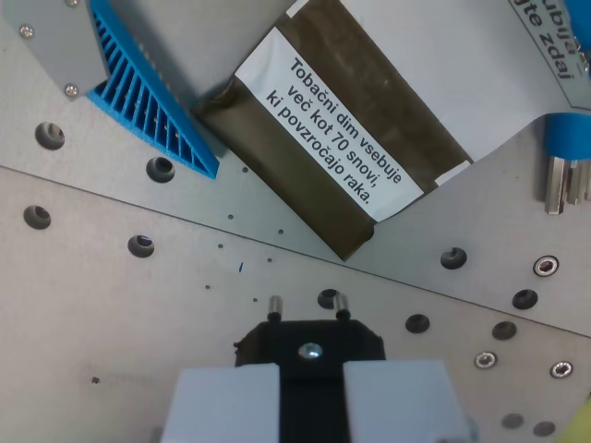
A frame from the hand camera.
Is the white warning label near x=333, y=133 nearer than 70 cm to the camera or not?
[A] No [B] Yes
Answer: [B] Yes
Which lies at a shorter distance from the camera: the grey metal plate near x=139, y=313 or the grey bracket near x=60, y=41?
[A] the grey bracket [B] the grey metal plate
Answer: [A] the grey bracket
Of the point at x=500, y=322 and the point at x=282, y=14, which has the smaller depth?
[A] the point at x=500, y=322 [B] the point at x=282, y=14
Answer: [B] the point at x=282, y=14
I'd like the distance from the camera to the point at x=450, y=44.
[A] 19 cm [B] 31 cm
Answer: [B] 31 cm
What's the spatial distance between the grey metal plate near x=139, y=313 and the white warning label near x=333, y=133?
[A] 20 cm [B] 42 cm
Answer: [A] 20 cm
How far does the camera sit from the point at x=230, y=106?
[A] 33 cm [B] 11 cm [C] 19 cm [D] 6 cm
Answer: [A] 33 cm
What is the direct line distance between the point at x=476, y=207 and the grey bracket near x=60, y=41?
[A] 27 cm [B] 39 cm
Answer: [A] 27 cm
